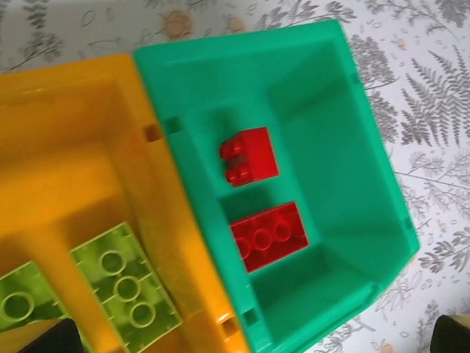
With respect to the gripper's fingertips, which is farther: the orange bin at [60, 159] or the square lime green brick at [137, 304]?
orange bin
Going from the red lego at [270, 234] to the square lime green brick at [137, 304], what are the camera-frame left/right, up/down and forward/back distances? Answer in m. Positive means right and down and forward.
(-0.073, 0.034, -0.039)
